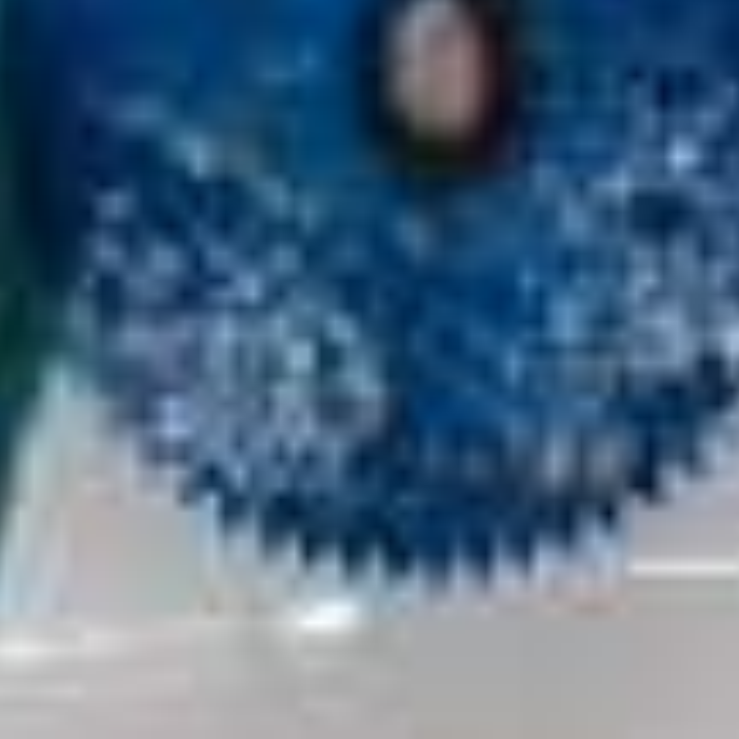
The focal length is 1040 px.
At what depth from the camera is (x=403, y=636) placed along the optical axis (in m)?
0.281

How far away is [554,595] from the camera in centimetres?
27.8

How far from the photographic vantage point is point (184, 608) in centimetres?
27.9

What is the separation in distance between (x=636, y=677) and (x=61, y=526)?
166 millimetres

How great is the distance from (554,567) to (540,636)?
21mm

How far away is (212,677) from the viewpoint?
283 mm

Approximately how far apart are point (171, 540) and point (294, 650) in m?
0.046

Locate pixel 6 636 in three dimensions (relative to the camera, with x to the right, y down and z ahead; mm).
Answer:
(-103, 77, 280)

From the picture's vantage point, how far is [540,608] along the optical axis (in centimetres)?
27.9

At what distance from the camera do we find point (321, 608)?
0.280 metres

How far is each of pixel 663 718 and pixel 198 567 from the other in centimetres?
14.1

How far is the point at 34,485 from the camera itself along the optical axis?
0.264 meters

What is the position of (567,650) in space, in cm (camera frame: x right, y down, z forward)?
(5.5, 7.9, 28.2)

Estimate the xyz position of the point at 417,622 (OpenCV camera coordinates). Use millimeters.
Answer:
(13, 69, 280)

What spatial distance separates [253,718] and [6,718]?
0.074m

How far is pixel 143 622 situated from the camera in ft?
0.918

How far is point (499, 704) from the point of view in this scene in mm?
286
